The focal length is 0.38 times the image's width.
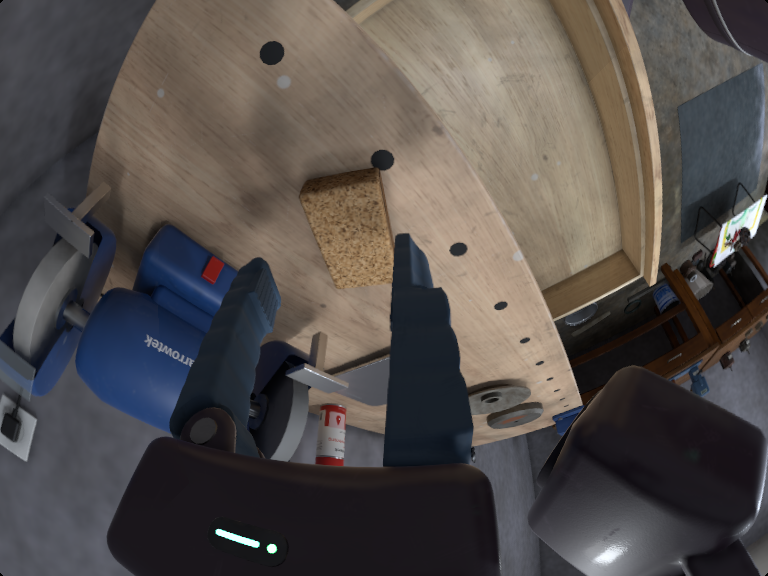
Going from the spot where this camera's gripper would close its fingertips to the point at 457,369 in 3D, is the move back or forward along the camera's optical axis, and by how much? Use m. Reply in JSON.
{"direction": "back", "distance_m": 0.113}

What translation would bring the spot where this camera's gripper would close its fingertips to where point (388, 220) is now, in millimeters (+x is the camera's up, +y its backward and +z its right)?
(37, -44, -5)

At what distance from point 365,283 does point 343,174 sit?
106mm

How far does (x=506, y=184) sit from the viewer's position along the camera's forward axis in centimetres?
38.8

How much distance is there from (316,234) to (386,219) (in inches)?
2.31

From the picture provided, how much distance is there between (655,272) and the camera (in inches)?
14.66

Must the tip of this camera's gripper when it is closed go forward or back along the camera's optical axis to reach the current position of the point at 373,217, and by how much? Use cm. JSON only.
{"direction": "forward", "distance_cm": 2.6}

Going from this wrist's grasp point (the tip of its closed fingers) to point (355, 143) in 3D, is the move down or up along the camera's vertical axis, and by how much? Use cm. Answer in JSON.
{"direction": "up", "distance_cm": 9.0}

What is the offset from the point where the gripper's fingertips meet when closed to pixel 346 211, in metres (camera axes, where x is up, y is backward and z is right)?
(0.039, -0.021, -0.038)

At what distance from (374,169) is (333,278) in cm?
11.0

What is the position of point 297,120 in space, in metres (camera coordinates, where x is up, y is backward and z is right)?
(0.125, -0.183, -0.064)

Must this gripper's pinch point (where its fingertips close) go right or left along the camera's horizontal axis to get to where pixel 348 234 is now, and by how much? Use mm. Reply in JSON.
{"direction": "left", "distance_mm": 38}

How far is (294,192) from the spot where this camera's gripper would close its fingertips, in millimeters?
113

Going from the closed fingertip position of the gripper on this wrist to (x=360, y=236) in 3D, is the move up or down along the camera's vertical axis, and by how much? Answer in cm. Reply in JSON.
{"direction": "up", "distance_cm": 2.2}

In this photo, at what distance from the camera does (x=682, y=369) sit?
1061 mm

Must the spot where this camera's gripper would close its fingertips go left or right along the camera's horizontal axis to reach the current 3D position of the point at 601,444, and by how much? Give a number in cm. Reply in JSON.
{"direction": "right", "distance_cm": 4.0}

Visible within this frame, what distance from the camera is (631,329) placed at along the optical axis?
2.074 meters

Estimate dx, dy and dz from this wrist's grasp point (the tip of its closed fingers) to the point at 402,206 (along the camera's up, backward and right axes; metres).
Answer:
(0.051, -0.051, 0.007)

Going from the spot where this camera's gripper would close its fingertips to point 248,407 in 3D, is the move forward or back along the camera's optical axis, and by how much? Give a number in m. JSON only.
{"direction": "back", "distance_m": 0.079}

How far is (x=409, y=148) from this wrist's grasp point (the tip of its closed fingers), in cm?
8.9
